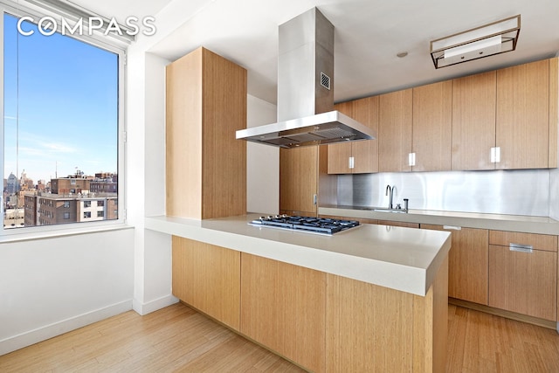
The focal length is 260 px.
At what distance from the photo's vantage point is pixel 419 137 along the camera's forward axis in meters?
3.12

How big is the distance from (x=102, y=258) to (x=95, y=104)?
147cm

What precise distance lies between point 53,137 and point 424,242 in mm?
2975

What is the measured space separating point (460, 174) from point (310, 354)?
275 cm

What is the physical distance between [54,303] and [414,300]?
8.59 feet

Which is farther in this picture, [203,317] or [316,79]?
[203,317]

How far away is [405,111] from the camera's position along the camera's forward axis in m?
3.20

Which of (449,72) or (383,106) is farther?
(383,106)

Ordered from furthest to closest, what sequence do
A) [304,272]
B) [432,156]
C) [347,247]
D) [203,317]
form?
[432,156] → [203,317] → [304,272] → [347,247]

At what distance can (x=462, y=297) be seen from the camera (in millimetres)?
2566

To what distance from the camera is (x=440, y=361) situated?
1.43 m

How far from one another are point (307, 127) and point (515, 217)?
2374 millimetres

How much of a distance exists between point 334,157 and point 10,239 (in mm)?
3495

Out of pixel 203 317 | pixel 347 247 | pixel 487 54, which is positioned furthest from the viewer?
pixel 203 317

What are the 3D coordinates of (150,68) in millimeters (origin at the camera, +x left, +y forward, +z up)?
(1254, 2514, 1148)

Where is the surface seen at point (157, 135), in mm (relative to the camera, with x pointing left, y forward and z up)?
(1214, 2572, 505)

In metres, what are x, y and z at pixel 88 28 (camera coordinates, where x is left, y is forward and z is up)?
(1.74, 2.35, 1.44)

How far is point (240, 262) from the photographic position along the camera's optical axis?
1906 mm

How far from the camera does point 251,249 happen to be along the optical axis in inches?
60.1

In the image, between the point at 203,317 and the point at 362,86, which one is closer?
the point at 203,317

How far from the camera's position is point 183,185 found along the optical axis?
2.44 meters

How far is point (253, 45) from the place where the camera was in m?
2.26

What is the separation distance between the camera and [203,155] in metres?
2.27
